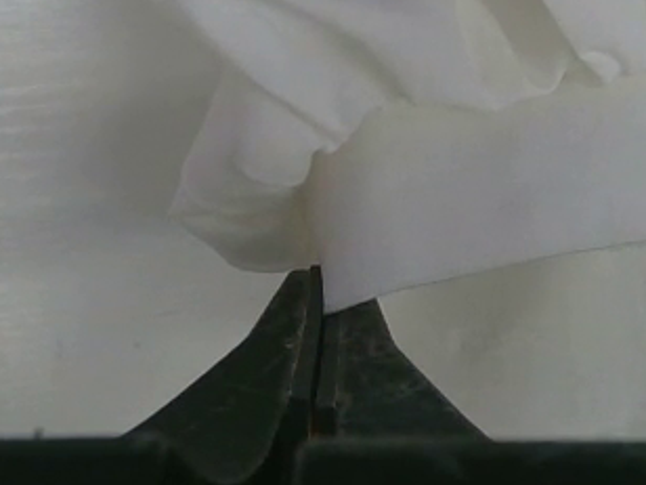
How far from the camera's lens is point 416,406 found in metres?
0.087

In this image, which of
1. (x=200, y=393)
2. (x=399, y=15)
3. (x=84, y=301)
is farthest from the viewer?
(x=84, y=301)

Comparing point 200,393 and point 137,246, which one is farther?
point 137,246

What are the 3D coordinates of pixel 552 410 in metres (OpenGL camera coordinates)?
(0.064, -0.047, -0.229)

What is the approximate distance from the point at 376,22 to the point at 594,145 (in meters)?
0.052

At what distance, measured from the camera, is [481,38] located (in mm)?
157

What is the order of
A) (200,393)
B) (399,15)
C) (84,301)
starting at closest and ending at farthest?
(200,393) < (399,15) < (84,301)

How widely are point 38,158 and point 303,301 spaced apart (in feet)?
0.259

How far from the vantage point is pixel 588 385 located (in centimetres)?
22.7

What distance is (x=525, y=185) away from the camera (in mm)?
163

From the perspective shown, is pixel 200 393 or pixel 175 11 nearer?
pixel 200 393

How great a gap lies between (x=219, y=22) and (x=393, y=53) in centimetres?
3.3

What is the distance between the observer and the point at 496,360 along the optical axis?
0.717 feet

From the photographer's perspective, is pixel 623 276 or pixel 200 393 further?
pixel 623 276

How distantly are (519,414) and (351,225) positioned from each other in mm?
99

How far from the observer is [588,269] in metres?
0.211

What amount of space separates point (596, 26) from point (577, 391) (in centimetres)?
11.1

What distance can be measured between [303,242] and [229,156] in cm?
2.3

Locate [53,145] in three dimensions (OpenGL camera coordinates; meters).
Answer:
(-0.057, 0.020, -0.175)

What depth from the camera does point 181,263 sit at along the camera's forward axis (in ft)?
0.622

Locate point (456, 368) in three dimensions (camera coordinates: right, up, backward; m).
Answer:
(0.035, -0.033, -0.216)

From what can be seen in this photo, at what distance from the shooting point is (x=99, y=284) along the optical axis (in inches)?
7.39

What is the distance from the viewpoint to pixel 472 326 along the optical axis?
213mm
